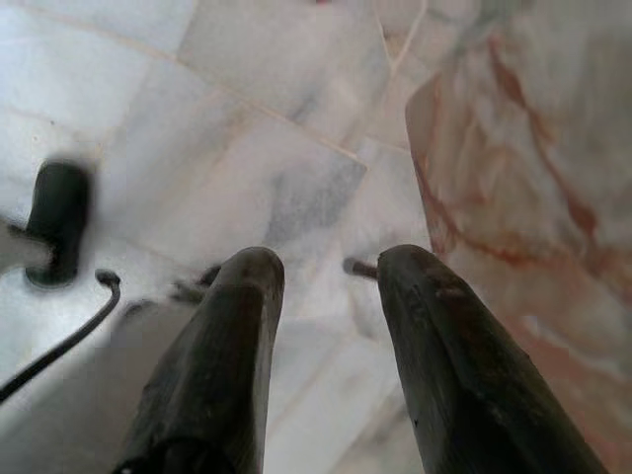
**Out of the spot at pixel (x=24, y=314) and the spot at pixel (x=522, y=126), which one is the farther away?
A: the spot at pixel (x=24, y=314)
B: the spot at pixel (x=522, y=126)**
A

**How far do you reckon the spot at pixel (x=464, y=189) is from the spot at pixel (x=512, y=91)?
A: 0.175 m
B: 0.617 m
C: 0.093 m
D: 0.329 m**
C

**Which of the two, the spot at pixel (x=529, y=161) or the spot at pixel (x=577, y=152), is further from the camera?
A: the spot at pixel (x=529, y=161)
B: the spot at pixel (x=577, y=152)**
A

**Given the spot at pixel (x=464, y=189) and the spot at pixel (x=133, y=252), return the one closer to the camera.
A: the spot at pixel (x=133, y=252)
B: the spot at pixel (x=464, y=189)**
B

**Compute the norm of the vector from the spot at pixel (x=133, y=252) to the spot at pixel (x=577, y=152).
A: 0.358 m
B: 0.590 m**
B

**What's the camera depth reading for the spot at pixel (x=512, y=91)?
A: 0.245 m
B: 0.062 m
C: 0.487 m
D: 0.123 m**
A

